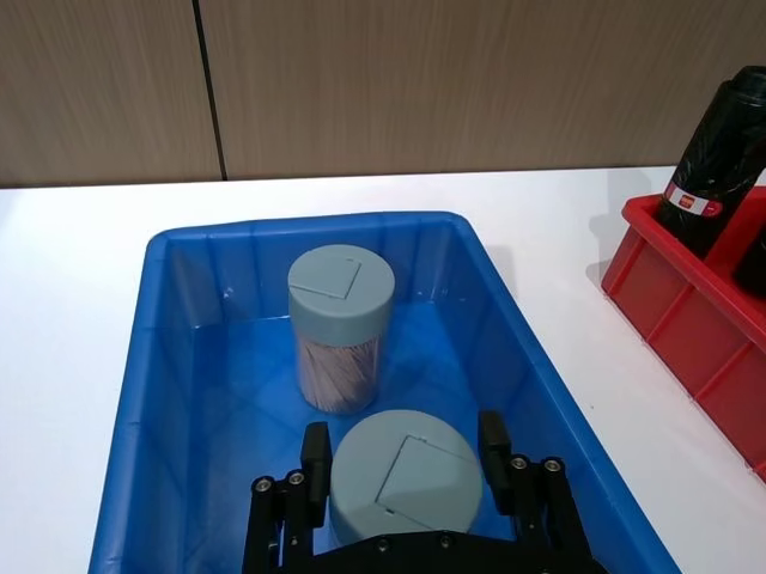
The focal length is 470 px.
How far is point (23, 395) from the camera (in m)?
0.253
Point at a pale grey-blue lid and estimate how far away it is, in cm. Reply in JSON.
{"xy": [339, 284], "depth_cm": 21.0}
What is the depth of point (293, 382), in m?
0.264
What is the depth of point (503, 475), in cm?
15.5
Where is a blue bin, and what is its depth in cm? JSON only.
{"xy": [213, 413], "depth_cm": 24.6}
